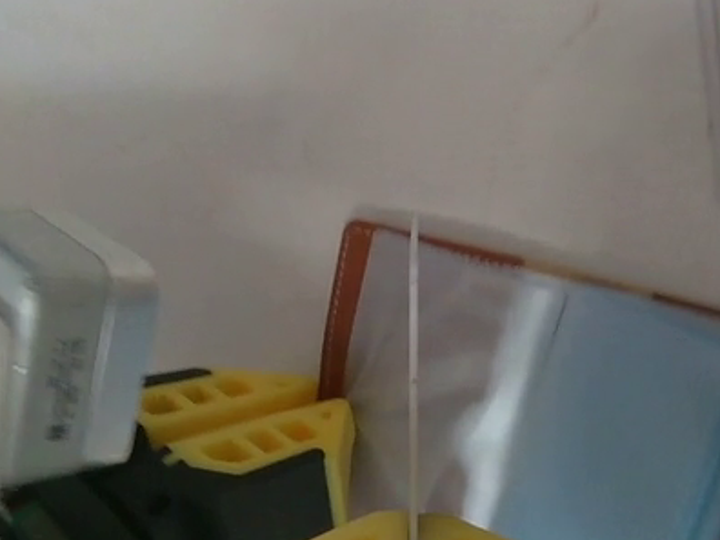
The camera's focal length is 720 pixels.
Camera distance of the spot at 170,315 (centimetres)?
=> 26.8 cm.
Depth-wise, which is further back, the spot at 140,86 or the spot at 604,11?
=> The spot at 140,86.
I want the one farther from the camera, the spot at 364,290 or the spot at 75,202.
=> The spot at 75,202.
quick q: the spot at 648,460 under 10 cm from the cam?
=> Nope.
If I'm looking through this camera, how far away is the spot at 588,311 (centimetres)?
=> 18.3 cm.
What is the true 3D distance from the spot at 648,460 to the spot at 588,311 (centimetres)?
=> 4.0 cm.
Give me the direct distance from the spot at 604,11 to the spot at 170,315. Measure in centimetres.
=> 17.9 cm.
